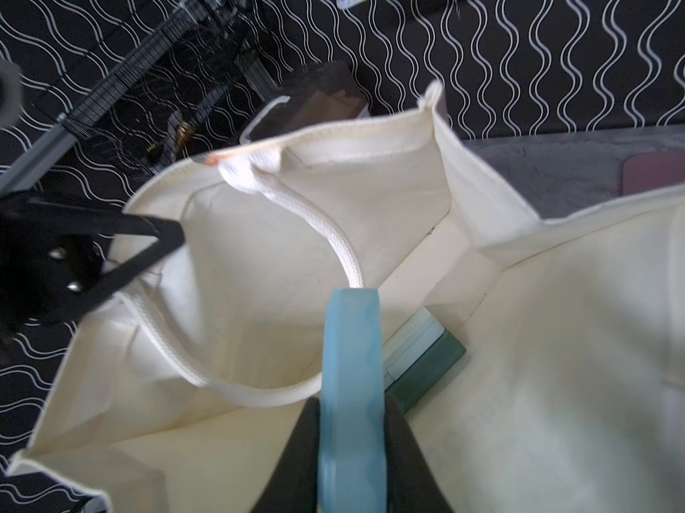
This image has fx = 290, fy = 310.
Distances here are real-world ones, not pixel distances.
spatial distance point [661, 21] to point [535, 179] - 0.22 meters
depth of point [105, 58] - 0.52 meters
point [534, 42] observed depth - 0.42 meters
